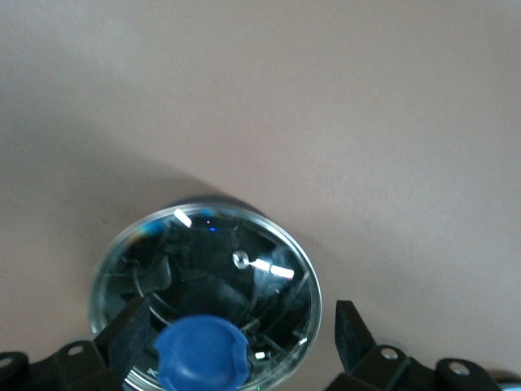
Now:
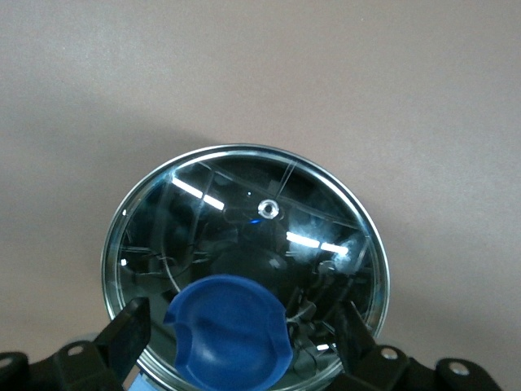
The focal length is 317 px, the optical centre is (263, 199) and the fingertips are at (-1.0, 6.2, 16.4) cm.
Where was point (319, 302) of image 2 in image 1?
[263, 319]
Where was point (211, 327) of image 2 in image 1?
[189, 351]
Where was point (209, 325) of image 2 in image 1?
[188, 350]
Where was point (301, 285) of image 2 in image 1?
[251, 306]
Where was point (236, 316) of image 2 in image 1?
[209, 344]
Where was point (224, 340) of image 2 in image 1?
[197, 360]
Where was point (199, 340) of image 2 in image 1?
[178, 360]
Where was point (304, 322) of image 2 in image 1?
[249, 335]
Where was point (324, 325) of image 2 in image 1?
[264, 337]
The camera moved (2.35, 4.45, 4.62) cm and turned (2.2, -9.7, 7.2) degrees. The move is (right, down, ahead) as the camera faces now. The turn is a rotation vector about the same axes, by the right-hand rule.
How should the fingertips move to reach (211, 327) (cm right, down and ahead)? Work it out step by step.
Same point in image 1: (189, 351)
Lens distortion: small
Corrected for the turn = (189, 351) rotated by (-2.2, 9.7, -7.2) degrees = (263, 368)
Shift in x = 263 - 211 = 52 px
Pixels from centre = 263 - 263 = 0 px
Depth = (focal length * move right - pixels from centre * move ahead) / shift = (317 * 2.35 - 0 * 4.62) / 52 = (744.95 - 0) / 52 = 744.95 / 52 = 14.3 cm
Right of the camera = (x - centre x) * depth / focal length = (211 - 263) * 14.3 / 317 = -2.3 cm
Down from the camera = (y - centre y) * depth / focal length = (327 - 199) * 14.3 / 317 = 5.8 cm
Offset = (right, down, depth) - fingertips = (-2.3, 5.8, 14.3) - (-1.0, 6.2, 16.4) = (-1.3, -0.4, -2.1) cm
Between the fingers? yes
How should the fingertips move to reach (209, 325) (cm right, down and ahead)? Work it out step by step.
Same point in image 1: (188, 350)
Lens distortion: small
Corrected for the turn = (188, 350) rotated by (-2.2, 9.7, -7.2) degrees = (262, 367)
Shift in x = 262 - 209 = 53 px
Pixels from centre = 262 - 263 = -1 px
Depth = (focal length * move right - pixels from centre * move ahead) / shift = (317 * 2.35 - (-1) * 4.62) / 53 = (744.95 - (-4.62)) / 53 = 749.57 / 53 = 14.1 cm
Right of the camera = (x - centre x) * depth / focal length = (209 - 263) * 14.1 / 317 = -2.4 cm
Down from the camera = (y - centre y) * depth / focal length = (325 - 199) * 14.1 / 317 = 5.6 cm
Offset = (right, down, depth) - fingertips = (-2.4, 5.6, 14.1) - (-1.0, 6.2, 16.4) = (-1.4, -0.6, -2.3) cm
Between the fingers? yes
